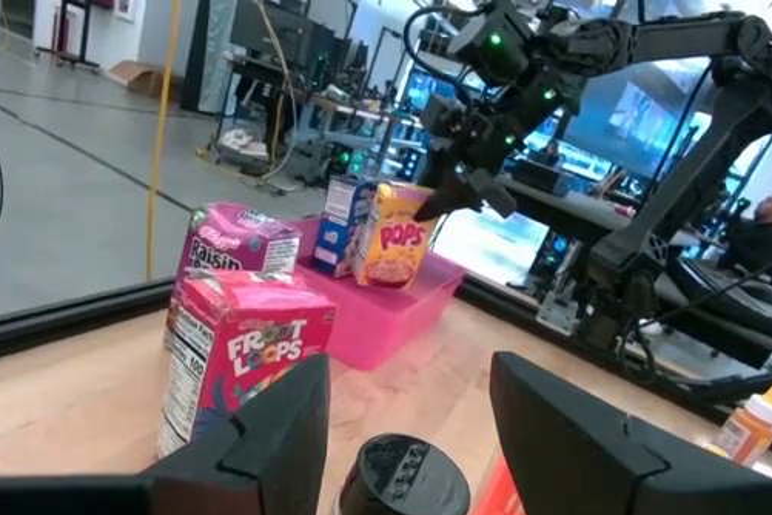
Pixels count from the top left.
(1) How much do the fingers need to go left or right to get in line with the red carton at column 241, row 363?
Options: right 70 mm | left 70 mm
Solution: left 70 mm
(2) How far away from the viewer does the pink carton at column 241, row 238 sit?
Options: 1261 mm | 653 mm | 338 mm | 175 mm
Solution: 338 mm
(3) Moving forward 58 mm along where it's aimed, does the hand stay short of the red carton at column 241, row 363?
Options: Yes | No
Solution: Yes
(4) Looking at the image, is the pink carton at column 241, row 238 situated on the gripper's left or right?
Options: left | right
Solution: left
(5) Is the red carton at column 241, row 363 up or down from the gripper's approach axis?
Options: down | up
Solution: down
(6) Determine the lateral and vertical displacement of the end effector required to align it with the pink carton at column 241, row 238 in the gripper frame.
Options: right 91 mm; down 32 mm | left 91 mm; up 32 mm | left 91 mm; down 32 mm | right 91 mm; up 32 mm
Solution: left 91 mm; down 32 mm
